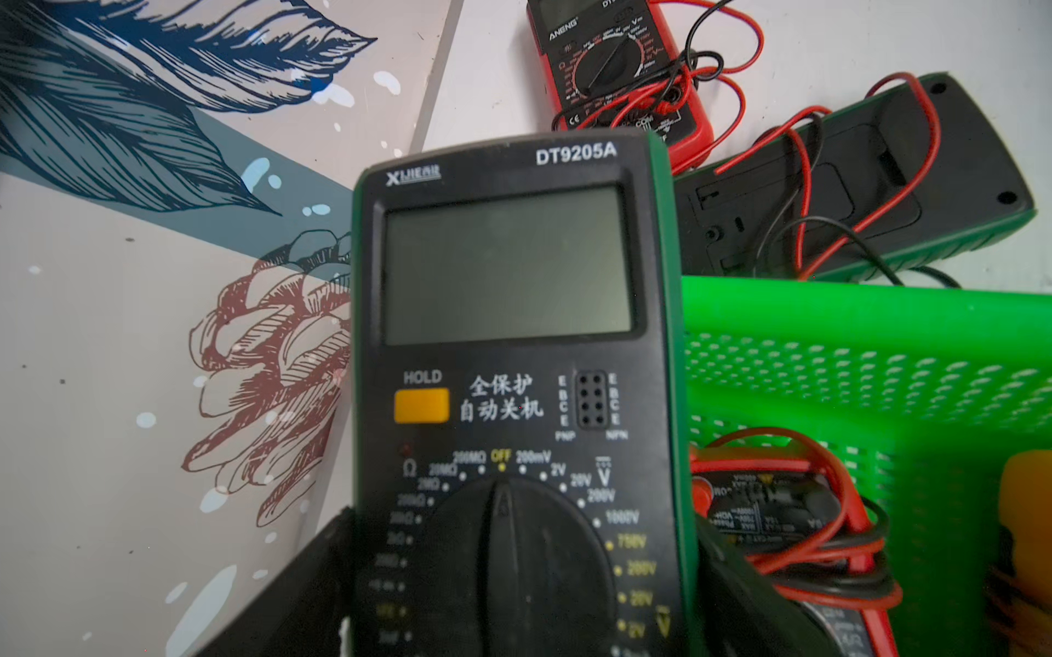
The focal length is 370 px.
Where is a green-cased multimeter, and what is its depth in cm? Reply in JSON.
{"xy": [527, 546], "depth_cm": 7.5}
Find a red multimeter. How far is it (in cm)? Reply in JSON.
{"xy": [604, 42], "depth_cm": 25.3}
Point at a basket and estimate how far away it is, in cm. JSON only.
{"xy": [911, 377], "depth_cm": 13.2}
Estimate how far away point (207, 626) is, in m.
0.315
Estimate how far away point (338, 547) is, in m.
0.080
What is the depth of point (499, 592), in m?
0.073
